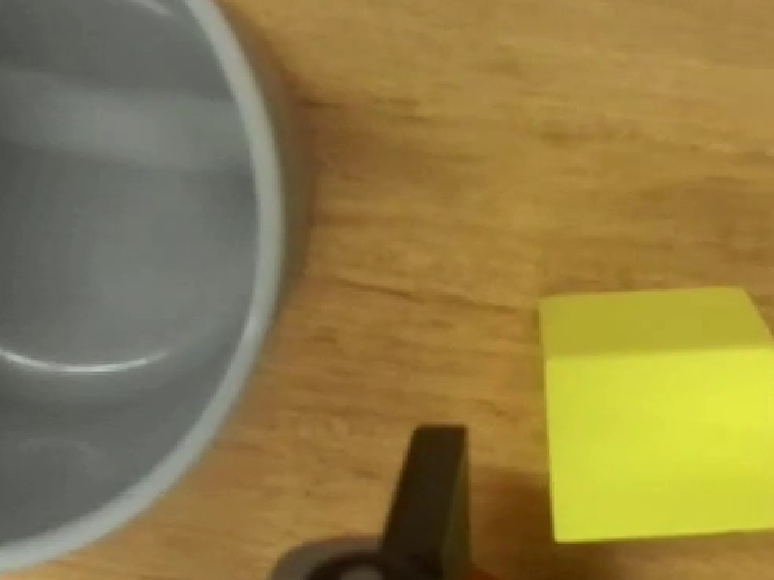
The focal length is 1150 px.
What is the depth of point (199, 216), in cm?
18.3
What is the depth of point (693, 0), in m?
0.182
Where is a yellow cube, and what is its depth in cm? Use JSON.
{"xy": [659, 357], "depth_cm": 16.0}
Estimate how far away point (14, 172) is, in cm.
18.0
